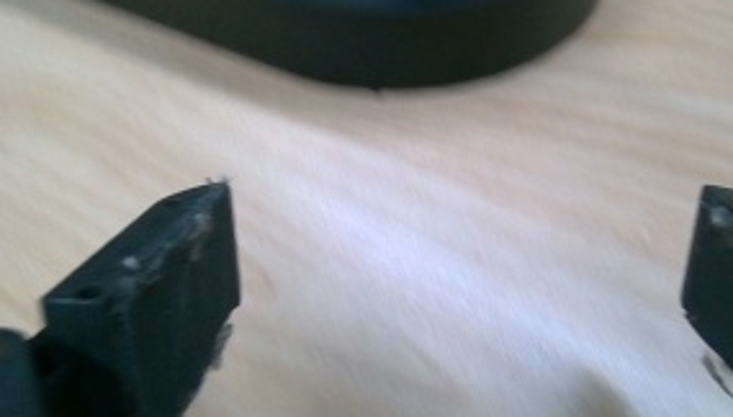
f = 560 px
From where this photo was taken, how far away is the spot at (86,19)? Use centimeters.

20.2

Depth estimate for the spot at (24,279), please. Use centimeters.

14.4

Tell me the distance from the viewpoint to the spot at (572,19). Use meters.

0.169

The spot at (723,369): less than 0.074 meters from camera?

no

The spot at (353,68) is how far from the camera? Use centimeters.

16.4

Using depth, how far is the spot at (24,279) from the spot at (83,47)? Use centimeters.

8.7

